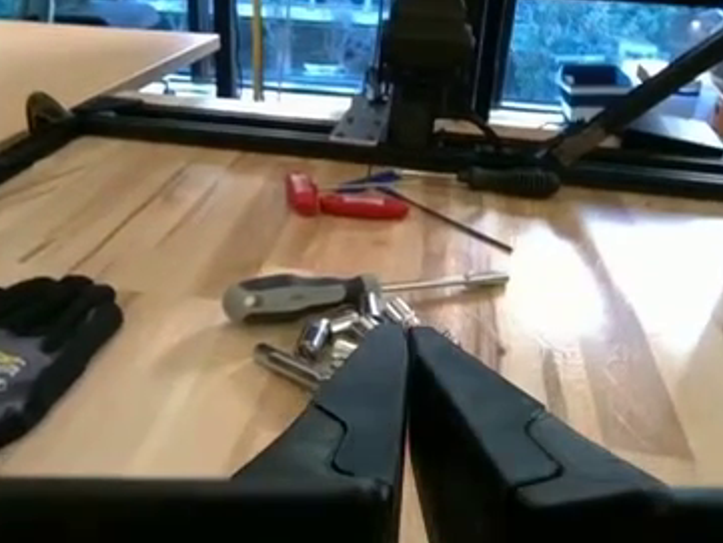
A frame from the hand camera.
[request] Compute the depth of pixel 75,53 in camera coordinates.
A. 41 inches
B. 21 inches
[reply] A
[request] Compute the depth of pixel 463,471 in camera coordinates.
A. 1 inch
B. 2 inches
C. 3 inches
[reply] C
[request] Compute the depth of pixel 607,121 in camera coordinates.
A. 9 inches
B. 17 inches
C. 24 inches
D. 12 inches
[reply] C
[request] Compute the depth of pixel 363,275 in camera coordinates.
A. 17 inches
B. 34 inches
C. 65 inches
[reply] A
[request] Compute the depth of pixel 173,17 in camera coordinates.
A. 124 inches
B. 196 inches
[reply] A
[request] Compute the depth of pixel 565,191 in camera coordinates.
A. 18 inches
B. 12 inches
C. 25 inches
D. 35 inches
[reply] C
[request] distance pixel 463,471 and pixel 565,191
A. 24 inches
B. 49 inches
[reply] A
